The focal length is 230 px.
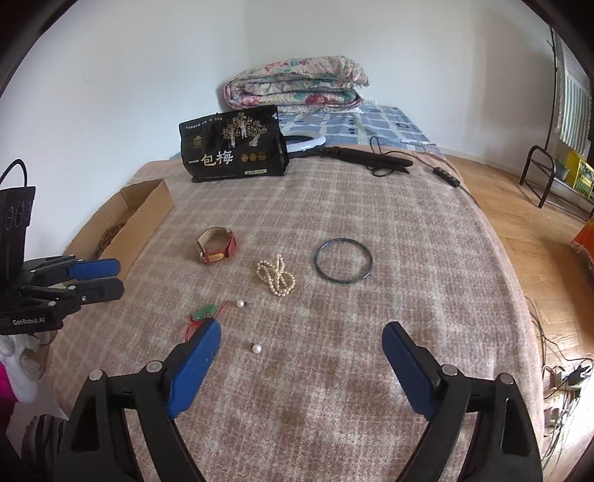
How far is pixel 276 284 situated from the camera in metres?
0.25

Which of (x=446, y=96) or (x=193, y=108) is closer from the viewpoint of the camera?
(x=193, y=108)

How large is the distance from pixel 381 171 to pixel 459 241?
24.1 cm

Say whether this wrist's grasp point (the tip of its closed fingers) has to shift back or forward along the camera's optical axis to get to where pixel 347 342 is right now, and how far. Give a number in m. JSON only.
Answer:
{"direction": "forward", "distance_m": 0.072}

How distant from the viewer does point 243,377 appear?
0.18 m

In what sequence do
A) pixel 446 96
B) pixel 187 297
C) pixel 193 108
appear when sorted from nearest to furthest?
pixel 187 297, pixel 193 108, pixel 446 96

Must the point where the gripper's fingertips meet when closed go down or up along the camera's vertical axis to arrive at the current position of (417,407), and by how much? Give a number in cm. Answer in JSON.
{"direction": "down", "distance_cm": 1.9}

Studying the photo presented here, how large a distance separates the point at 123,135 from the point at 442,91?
1.81 meters

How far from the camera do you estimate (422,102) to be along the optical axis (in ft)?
3.74

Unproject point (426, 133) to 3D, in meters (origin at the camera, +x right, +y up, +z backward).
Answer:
(0.928, 0.911, -1.300)

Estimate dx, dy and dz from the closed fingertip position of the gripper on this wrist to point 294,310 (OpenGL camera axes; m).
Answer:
(-0.005, -0.017, -0.102)

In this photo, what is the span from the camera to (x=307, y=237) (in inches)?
11.97

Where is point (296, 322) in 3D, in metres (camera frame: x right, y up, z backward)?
(-0.002, -0.064, -0.221)

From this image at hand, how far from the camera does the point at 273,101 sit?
0.97m

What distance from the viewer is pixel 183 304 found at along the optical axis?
0.805 ft

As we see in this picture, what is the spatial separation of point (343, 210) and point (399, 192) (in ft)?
0.41

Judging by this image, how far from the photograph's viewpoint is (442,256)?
0.839 feet

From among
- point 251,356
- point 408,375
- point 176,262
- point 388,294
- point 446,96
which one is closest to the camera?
point 408,375

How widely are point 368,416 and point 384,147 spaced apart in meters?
0.60

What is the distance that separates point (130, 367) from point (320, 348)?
0.715ft

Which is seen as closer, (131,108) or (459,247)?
(459,247)

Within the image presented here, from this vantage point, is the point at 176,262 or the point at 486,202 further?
the point at 486,202

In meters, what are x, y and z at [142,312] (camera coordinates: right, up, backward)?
(-0.202, -0.070, -0.239)

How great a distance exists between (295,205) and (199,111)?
3.084 ft

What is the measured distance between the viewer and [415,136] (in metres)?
0.69

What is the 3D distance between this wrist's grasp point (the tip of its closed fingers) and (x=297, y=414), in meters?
0.10

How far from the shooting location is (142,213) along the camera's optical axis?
31.5 centimetres
